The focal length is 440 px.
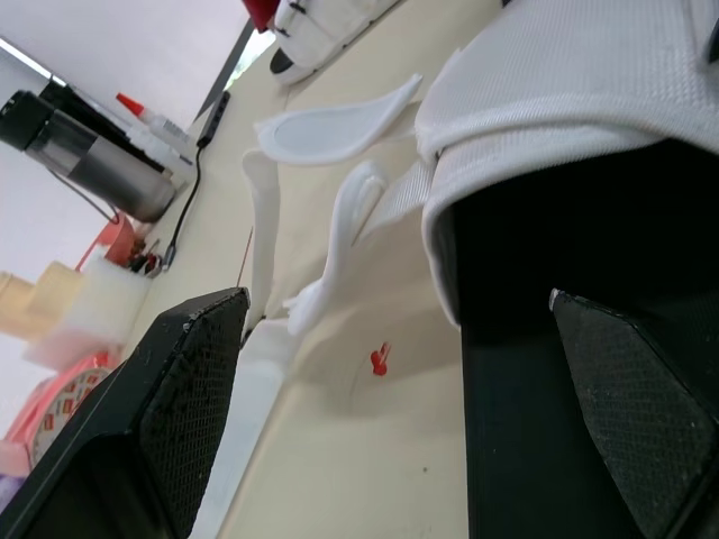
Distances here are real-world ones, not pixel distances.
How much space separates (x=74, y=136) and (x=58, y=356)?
0.861ft

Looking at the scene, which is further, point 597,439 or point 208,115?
point 208,115

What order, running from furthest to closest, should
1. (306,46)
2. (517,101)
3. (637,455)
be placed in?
1. (306,46)
2. (517,101)
3. (637,455)

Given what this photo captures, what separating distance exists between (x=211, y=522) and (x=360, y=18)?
38.5 centimetres

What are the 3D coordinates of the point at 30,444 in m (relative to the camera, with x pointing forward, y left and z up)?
(0.385, 0.291, -0.153)

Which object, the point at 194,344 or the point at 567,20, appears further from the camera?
the point at 567,20

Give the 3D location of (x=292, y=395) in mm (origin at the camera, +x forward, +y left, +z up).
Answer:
(200, 31, -57)

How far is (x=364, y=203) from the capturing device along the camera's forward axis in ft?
0.462

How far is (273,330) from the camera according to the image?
0.225 meters

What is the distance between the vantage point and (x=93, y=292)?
1.385 feet

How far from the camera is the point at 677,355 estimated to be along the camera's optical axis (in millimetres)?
65

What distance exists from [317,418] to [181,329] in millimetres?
123

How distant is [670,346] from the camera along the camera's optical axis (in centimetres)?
6.6

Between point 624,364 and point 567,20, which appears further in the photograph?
point 567,20

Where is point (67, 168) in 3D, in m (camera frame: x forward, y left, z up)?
(0.522, 0.350, 0.122)

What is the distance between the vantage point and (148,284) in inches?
18.43

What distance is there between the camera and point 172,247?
463 mm

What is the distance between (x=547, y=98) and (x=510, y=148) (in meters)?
0.015

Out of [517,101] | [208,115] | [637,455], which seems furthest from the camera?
[208,115]

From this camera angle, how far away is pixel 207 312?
78mm

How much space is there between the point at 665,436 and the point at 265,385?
0.596 ft

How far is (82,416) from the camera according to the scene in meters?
0.057
